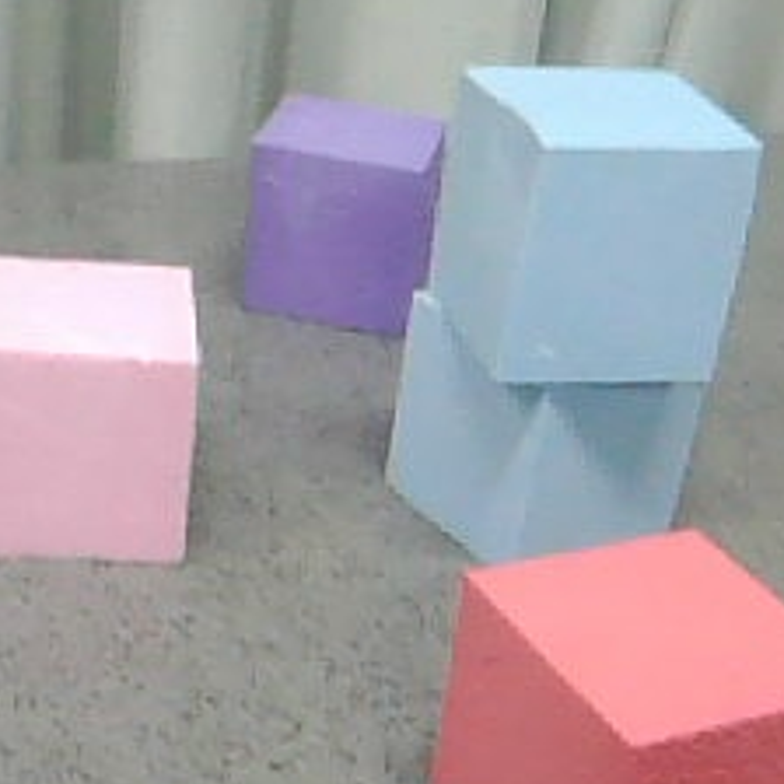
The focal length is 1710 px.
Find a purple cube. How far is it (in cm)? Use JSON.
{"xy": [344, 169], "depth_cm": 57.0}
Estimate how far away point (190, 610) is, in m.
0.440
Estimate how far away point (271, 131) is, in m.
0.582
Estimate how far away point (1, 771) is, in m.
0.378
